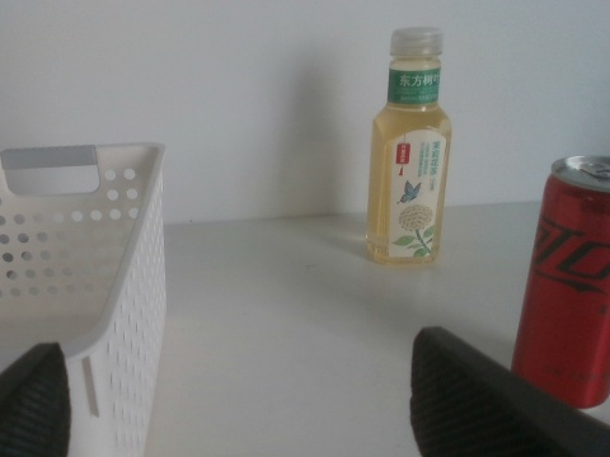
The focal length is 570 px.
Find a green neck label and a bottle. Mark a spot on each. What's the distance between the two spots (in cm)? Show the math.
Green neck label: at (413, 84), depth ≈ 46.0 cm
Bottle: at (411, 125), depth ≈ 46.6 cm
Gap across the image ≈ 3.1 cm
Depth gap = 46.6 - 46.0 = 0.6 cm
Straight-line distance = √(gap across the image² + depth gap²) = √(3.1² + 0.6²) = 3.2 cm
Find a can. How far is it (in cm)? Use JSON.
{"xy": [577, 302], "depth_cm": 32.1}
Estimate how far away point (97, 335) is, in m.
0.201
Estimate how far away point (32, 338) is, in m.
0.448
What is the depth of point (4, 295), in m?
0.473
